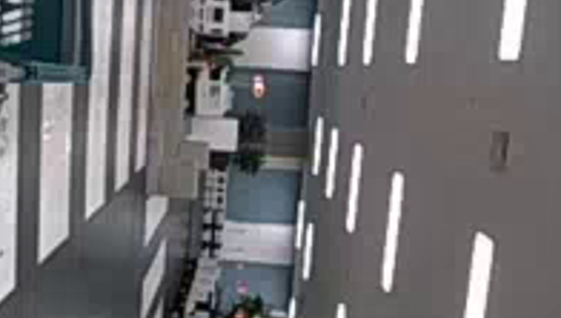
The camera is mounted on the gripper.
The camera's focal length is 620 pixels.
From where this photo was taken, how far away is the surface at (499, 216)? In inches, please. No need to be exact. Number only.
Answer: 164
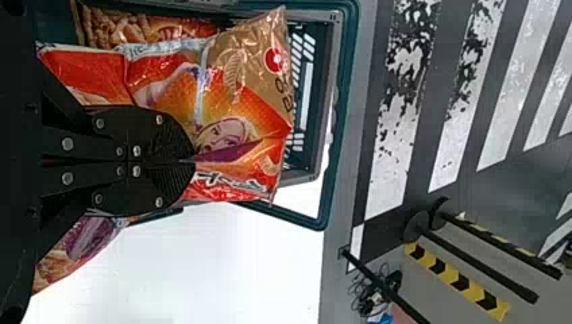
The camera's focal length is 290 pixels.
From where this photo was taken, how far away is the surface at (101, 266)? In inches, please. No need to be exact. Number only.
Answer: 17
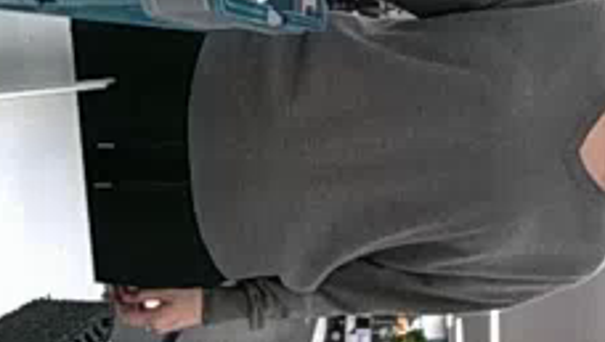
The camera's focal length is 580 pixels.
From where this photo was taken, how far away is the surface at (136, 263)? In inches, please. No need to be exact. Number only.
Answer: 30
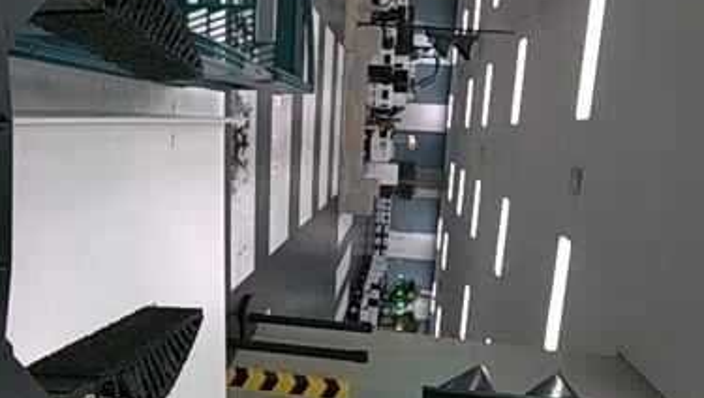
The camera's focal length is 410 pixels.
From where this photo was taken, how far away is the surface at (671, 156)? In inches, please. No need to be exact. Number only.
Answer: 100
